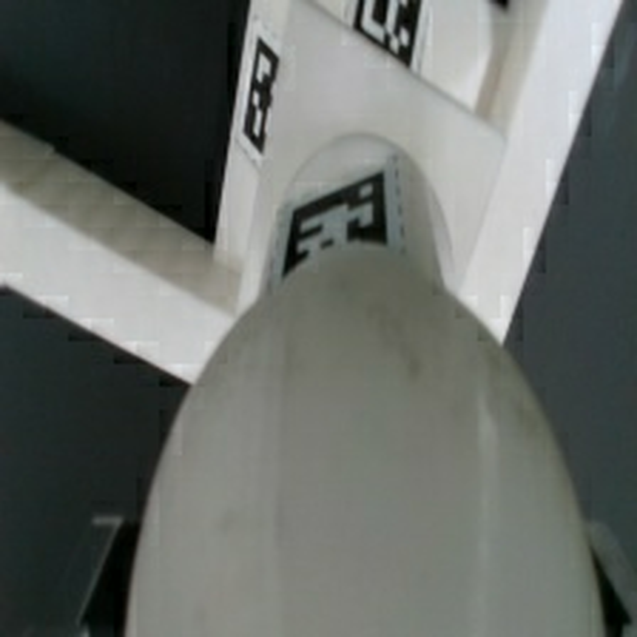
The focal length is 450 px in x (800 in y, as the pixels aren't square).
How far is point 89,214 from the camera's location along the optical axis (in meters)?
0.162

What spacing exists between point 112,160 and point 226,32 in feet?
0.179

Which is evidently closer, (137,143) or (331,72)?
(331,72)

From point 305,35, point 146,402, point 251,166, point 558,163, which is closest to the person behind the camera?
point 305,35

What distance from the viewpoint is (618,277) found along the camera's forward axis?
0.187 m

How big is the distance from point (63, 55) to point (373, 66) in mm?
126

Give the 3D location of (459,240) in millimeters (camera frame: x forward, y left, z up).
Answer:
(118, -36, 11)

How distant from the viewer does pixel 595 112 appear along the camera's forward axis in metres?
0.171

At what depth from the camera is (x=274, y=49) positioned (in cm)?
15.2

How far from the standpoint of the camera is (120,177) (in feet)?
0.588

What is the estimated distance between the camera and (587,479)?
0.695 ft

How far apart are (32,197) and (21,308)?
0.055m

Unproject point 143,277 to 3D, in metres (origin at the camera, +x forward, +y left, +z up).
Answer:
(0.157, 0.062, 0.007)

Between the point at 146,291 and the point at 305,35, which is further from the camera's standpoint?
the point at 146,291

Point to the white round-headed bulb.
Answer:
[342,427]

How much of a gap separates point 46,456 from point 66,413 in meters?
0.018

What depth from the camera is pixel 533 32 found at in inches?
5.42

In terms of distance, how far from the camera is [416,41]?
0.483 ft
